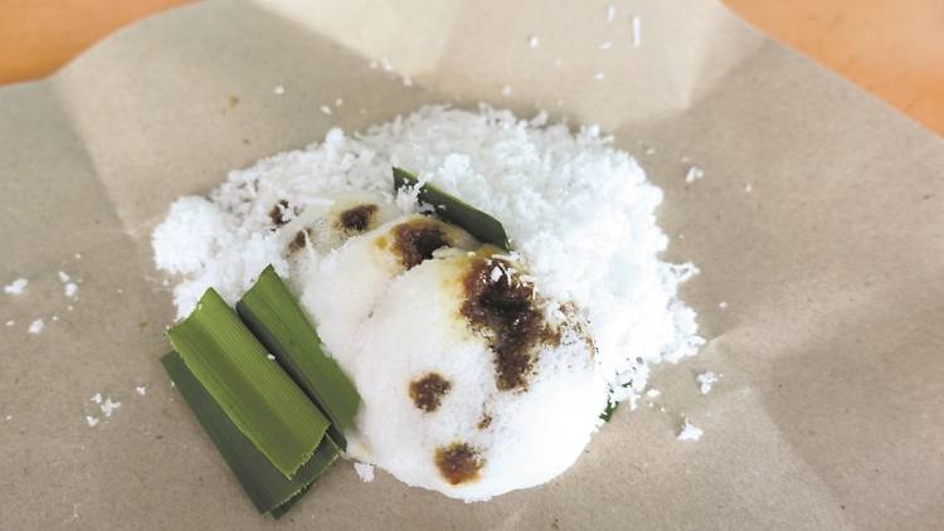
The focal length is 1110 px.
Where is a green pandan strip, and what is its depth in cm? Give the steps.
Pixel: (248, 385)
Endpoints: (190, 315), (309, 458)
Size in the image = √((309 − 190)² + (458 − 315)²) = 186 px
Real size ≈ 4.7 cm
Depth = focal length × real size / size in the image = 1110 × 4.7 / 186 = 28.0 cm
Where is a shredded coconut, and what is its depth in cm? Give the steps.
Pixel: (494, 174)
Endpoints: (180, 200), (694, 268)
Size in the image = √((694 − 180)² + (268 − 200)²) = 518 px
Real size ≈ 14.5 cm
Depth = focal length × real size / size in the image = 1110 × 14.5 / 518 = 31.1 cm
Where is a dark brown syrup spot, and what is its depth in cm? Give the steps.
Pixel: (505, 320)
Endpoints: (483, 258), (526, 385)
Size in the image = √((526 − 483)² + (385 − 258)²) = 134 px
Real size ≈ 3.2 cm
Depth = focal length × real size / size in the image = 1110 × 3.2 / 134 = 26.5 cm
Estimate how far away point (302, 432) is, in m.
0.28
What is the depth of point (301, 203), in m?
0.31
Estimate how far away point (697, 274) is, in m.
0.33
